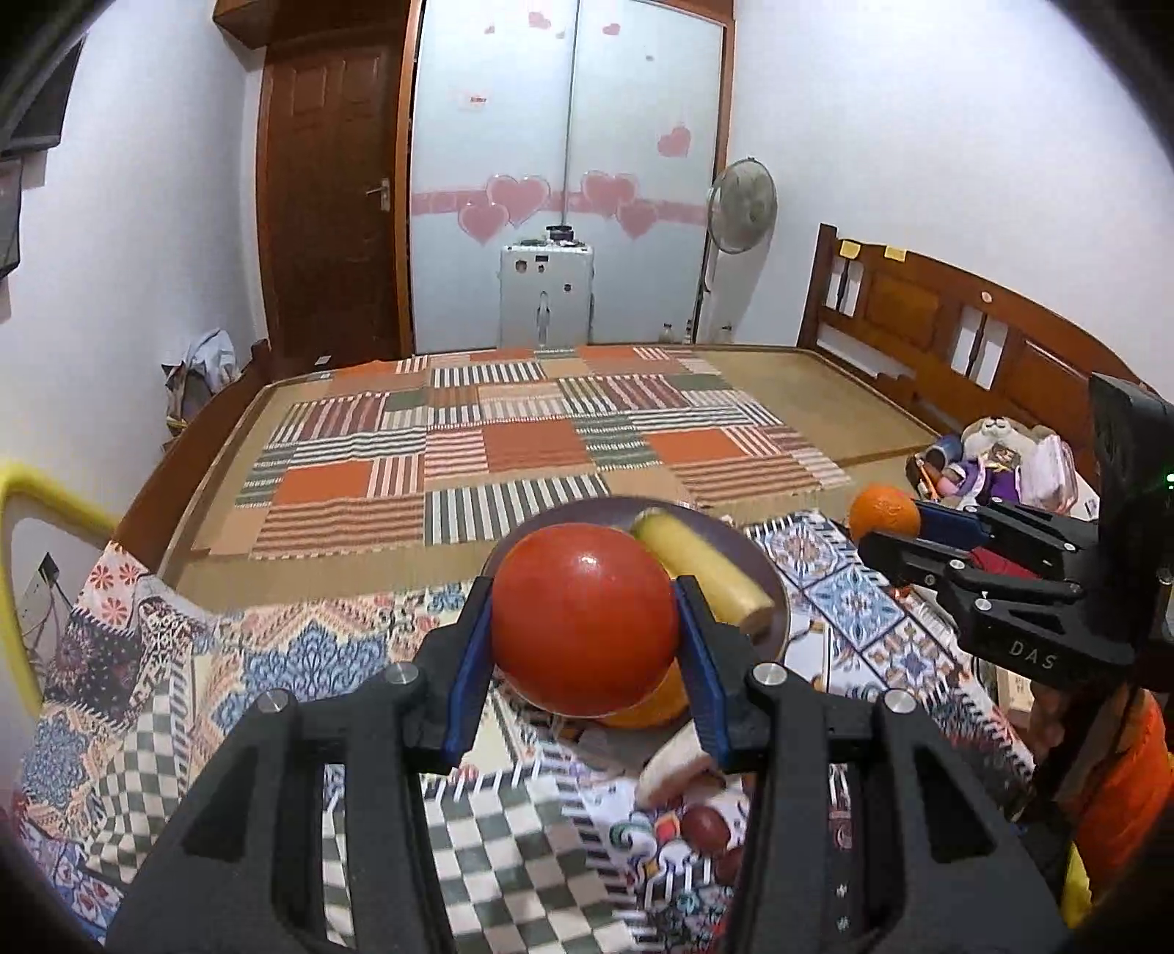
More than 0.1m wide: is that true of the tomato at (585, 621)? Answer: No.
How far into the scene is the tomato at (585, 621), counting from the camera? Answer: 94mm.
